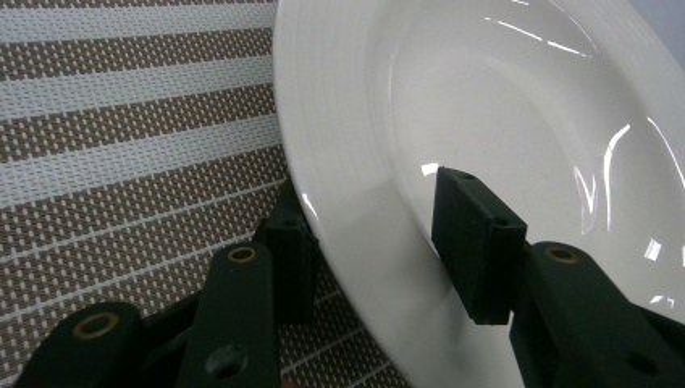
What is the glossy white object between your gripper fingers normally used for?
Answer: It is normally used for serving and eating food.
Measure the placemat at (x=121, y=122) to point (x=315, y=39), straight line. Report lengths in cm. Just the number.
Answer: 5.9
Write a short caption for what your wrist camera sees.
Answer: Gripper at a white plate's rim
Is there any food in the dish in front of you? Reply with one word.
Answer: No
